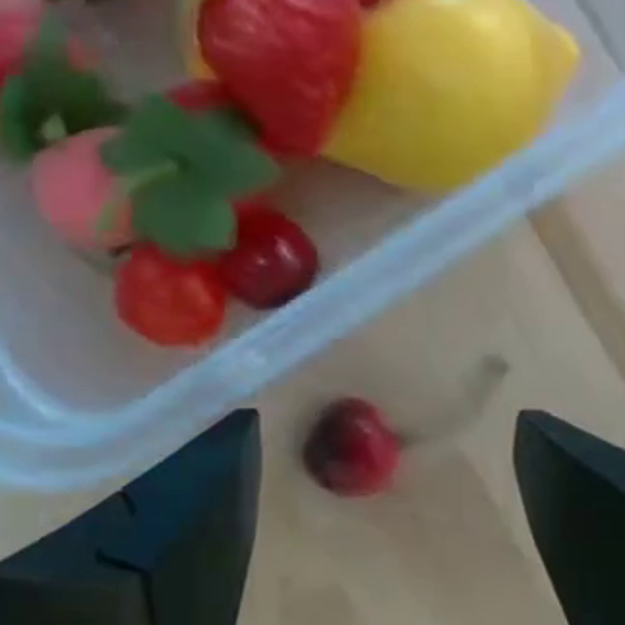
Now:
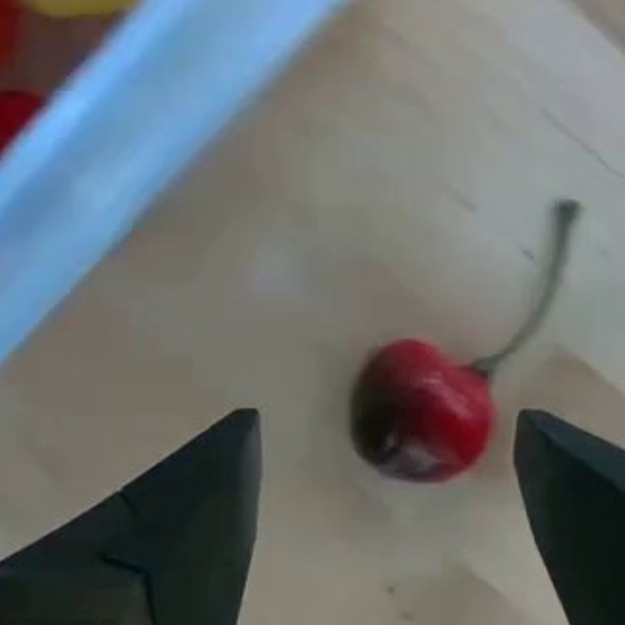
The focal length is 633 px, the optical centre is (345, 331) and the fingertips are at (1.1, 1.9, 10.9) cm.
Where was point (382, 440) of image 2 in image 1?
[320, 462]
